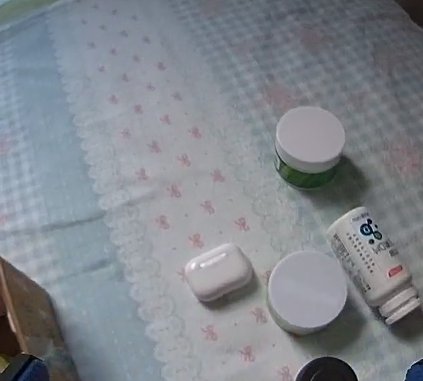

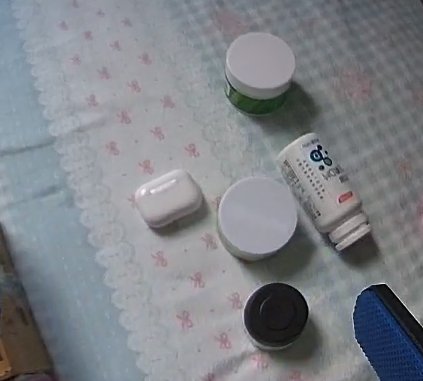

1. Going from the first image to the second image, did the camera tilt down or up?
down
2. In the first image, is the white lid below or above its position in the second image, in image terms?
below
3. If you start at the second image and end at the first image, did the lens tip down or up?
up
